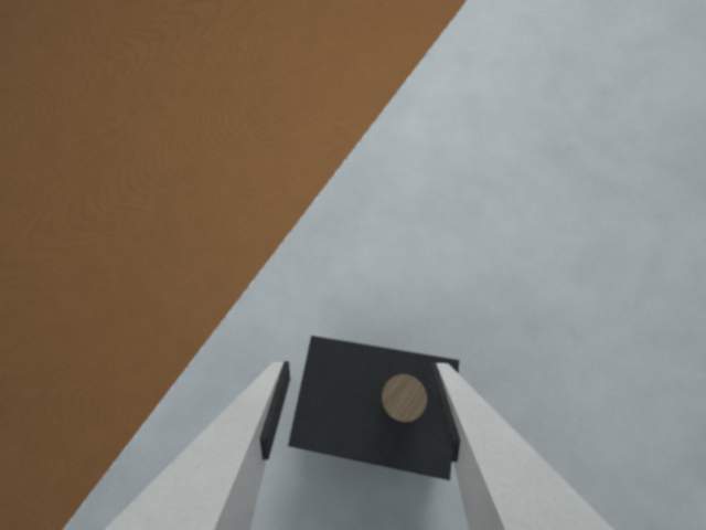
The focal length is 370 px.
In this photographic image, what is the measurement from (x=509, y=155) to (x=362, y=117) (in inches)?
50.88

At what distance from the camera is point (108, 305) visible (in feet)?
4.43

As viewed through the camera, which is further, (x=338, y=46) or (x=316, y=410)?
(x=338, y=46)

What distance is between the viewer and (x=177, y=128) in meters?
1.61

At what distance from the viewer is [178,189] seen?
150.2 centimetres

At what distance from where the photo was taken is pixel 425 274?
33.1 centimetres

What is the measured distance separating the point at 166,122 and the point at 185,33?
54.6cm

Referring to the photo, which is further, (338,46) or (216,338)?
(338,46)

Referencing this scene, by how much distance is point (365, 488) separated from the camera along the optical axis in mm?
277

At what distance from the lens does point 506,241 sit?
0.34m

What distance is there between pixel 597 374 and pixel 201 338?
123.7cm

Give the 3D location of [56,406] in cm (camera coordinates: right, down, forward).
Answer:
(-100.6, 48.1, 124.0)

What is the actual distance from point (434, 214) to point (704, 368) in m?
0.24

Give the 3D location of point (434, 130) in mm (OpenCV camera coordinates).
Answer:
(85, -141, 383)

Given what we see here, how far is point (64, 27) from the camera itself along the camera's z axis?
1.92m

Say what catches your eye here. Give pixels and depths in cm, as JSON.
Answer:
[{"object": "cylinder", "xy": [404, 398], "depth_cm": 20.0}, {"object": "box", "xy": [359, 413], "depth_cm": 23.9}]

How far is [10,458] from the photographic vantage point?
3.920 feet

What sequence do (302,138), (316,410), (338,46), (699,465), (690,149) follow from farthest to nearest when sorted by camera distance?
(338,46)
(302,138)
(690,149)
(699,465)
(316,410)
